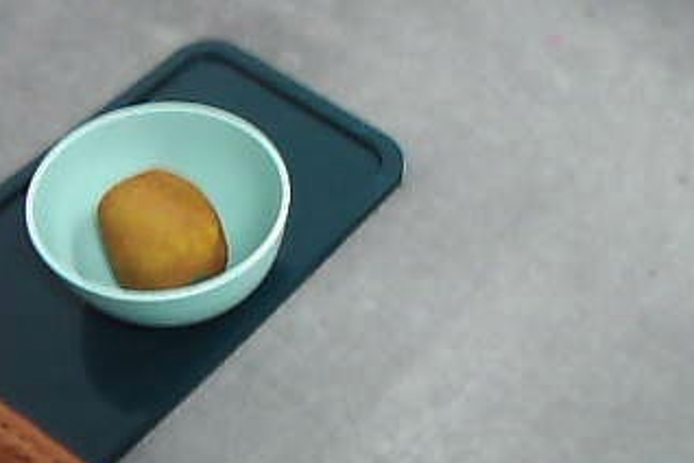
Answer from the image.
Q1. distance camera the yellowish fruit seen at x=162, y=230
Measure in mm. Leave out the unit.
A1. 472

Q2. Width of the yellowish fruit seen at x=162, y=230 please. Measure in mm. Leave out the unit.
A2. 55

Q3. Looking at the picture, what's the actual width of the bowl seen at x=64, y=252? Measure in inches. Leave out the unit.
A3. 4.8

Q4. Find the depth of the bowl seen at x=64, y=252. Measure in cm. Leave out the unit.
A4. 48.4

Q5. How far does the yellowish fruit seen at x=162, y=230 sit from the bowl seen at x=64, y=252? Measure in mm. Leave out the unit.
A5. 53

